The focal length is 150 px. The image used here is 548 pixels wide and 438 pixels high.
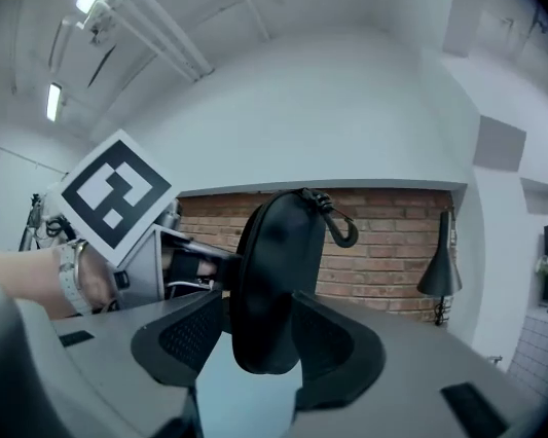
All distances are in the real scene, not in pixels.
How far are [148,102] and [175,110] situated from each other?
111.4cm

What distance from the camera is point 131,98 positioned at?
54.64 inches

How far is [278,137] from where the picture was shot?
2.512 ft

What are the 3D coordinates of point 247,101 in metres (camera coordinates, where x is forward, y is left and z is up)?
(0.905, 0.163, 0.808)

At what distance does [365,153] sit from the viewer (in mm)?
621

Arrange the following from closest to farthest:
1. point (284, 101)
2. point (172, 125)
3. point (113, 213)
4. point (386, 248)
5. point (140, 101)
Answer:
point (113, 213) < point (386, 248) < point (284, 101) < point (172, 125) < point (140, 101)

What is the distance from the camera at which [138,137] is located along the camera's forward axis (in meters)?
1.372

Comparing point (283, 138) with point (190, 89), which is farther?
point (190, 89)

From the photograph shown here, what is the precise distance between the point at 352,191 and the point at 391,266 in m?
0.388

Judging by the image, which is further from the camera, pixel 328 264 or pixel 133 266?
pixel 328 264

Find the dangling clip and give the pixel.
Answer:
(342, 225)

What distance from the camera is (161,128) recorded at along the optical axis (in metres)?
1.202

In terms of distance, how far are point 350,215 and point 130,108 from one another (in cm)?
327.3

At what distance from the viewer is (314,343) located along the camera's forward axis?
8.3 cm

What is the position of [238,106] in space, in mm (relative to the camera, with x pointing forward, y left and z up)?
(920, 231, 784)

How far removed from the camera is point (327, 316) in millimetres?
75

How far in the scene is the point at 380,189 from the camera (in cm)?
68.7

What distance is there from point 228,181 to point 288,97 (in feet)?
2.089
